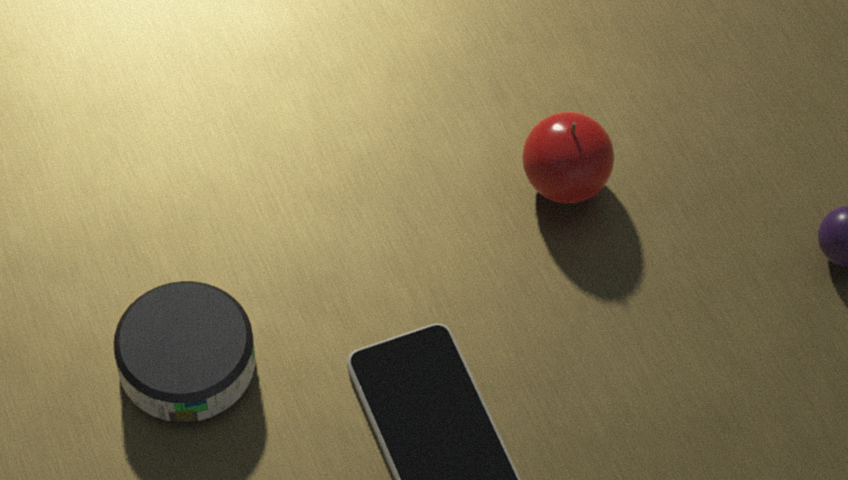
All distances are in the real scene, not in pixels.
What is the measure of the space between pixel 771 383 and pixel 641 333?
3.43 inches

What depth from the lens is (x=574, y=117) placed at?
3.831ft

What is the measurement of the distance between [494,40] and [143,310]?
0.33m

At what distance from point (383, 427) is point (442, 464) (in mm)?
43

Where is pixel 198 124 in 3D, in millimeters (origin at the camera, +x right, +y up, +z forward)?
(-154, 79, 1220)

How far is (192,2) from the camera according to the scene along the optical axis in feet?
4.19

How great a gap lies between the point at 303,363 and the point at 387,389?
58 millimetres

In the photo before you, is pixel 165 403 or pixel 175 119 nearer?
pixel 165 403

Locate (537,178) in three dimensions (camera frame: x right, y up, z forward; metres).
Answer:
(0.074, 0.040, 1.166)

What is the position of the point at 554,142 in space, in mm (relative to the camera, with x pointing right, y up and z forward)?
(84, 63, 1156)

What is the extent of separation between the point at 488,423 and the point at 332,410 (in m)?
0.10

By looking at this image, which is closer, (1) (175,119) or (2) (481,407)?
(2) (481,407)

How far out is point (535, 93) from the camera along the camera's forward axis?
4.080 feet

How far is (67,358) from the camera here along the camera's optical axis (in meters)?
1.12

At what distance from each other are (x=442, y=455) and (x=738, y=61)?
1.240 ft

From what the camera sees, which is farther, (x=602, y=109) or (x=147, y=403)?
(x=602, y=109)

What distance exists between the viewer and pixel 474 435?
3.585 feet

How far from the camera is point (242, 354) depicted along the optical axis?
1.09 metres

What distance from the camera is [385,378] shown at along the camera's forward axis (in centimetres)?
111.1

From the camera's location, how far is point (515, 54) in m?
1.26

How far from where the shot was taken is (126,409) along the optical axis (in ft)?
3.62
